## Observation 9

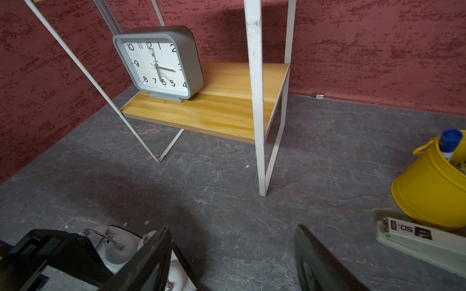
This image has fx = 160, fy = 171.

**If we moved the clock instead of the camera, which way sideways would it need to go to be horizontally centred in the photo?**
right

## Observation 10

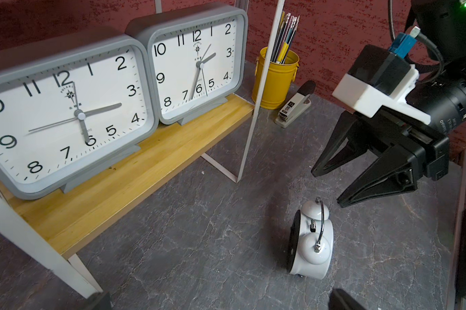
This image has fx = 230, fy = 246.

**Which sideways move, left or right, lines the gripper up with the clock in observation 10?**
left

